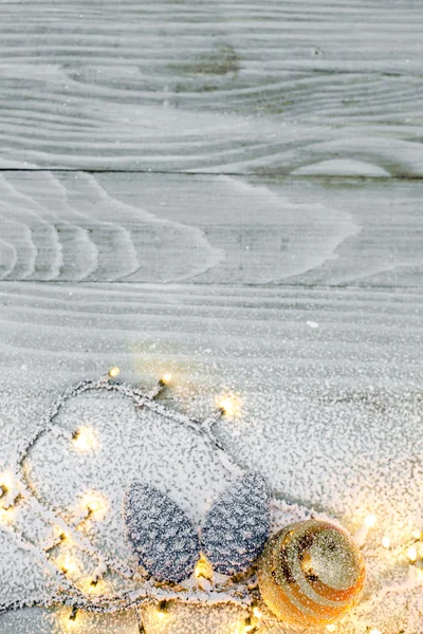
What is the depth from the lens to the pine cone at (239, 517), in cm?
95.8
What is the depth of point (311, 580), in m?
0.920
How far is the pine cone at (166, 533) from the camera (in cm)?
95.7
